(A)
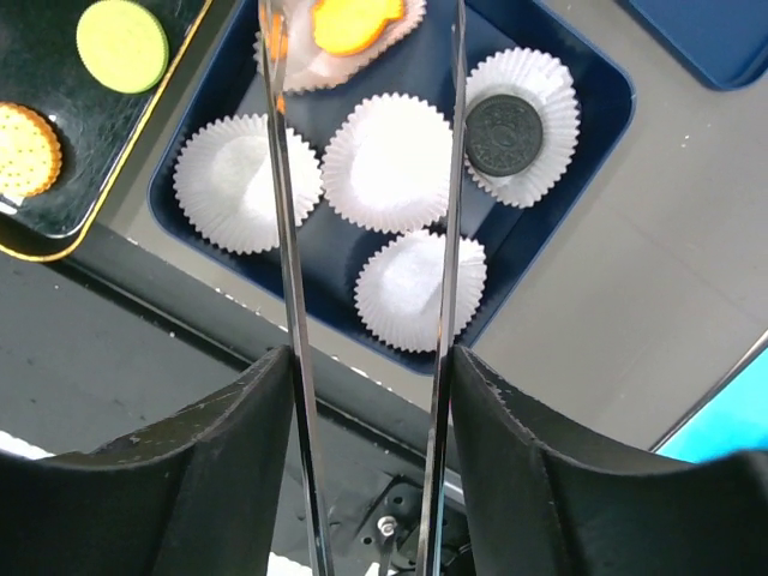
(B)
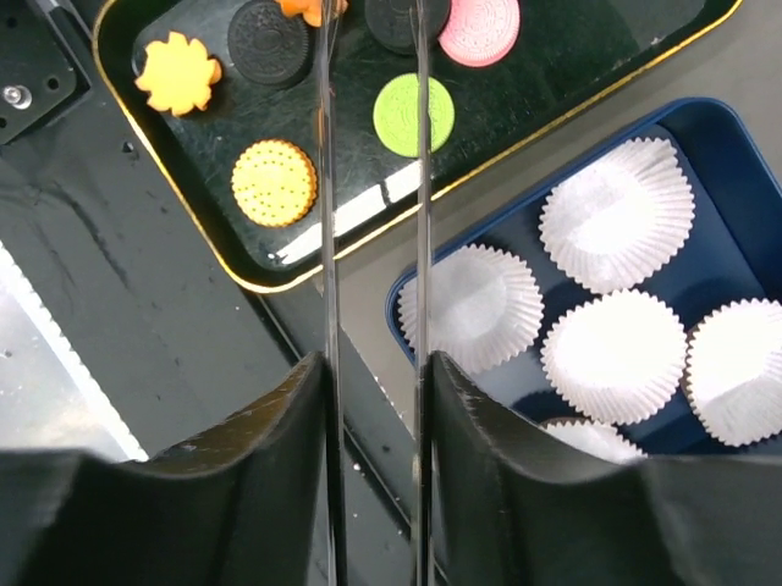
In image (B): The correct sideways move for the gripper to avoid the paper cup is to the left.
